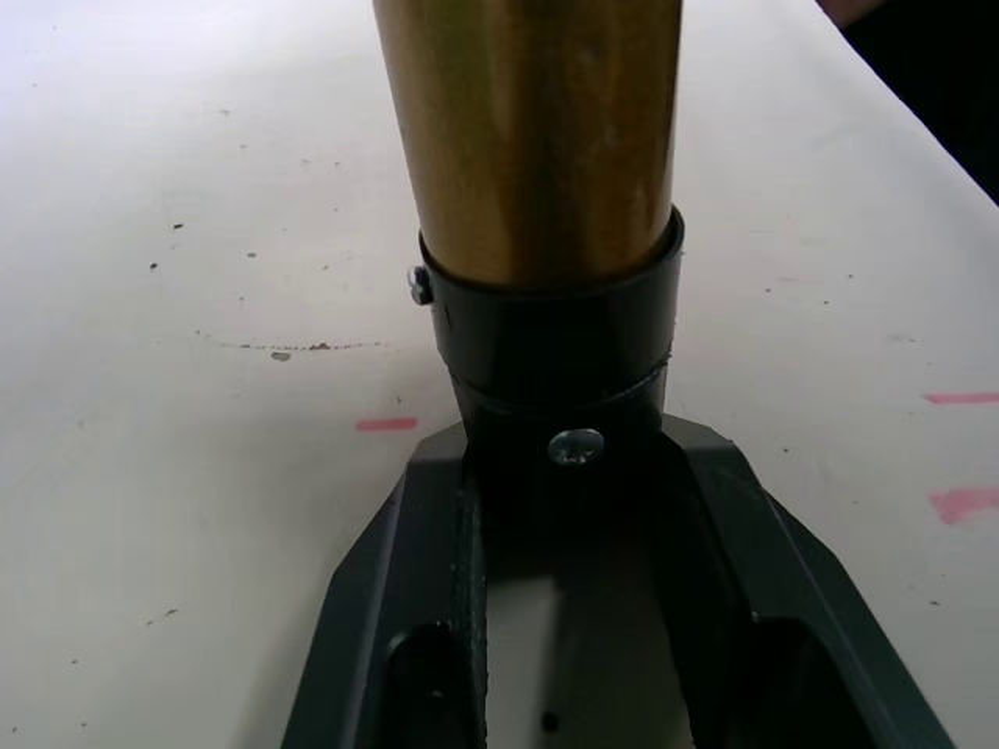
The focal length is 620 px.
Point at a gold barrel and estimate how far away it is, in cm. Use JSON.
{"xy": [553, 141], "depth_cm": 5.6}
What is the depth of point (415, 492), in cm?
7.1
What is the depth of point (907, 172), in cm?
15.6
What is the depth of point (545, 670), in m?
0.081
